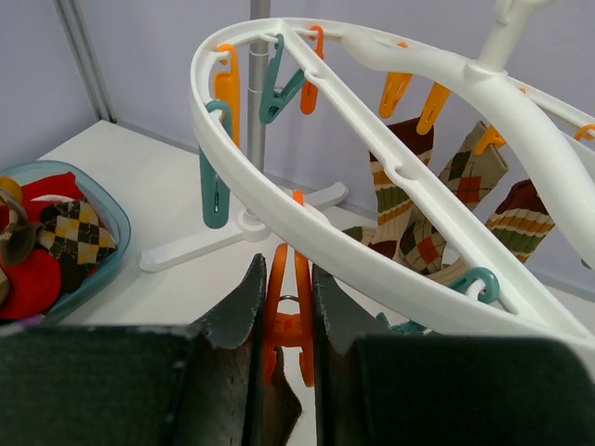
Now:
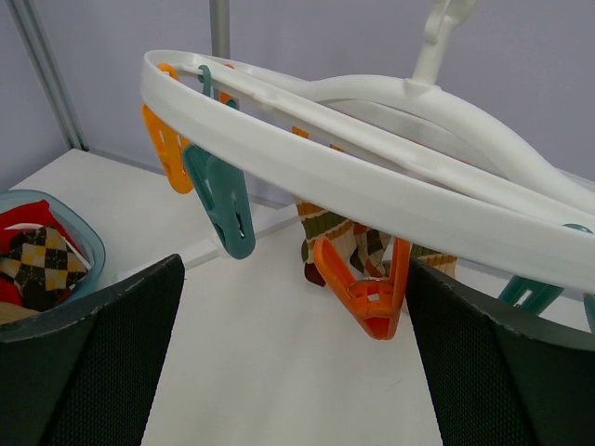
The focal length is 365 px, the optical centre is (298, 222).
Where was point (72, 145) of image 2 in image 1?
[100, 117]
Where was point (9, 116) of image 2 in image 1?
[41, 86]
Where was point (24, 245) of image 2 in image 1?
[58, 218]
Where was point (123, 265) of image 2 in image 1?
[147, 243]
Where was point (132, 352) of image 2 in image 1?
on the gripper
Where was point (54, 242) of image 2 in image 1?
[87, 217]
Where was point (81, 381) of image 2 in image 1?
on the gripper
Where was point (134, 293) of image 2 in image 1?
on the gripper
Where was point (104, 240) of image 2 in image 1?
[130, 215]
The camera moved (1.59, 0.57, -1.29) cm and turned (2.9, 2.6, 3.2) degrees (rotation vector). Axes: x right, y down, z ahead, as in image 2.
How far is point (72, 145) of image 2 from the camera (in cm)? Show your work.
Same point in image 1: (100, 117)
Lens distortion: small
Without the rotation = (100, 117) rotated by (-2.9, -2.6, -3.2) degrees = (76, 146)
Disparity in x = 76 − 72 = 4 px, too small to triangulate
Depth ≈ 80.6 cm
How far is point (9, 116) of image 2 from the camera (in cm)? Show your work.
Same point in image 1: (41, 86)
Lens distortion: small
Without the rotation = (41, 86) rotated by (-2.9, -2.6, -3.2) degrees = (13, 118)
Disparity in x = 13 − 9 = 4 px, too small to triangulate
Depth ≈ 67.2 cm
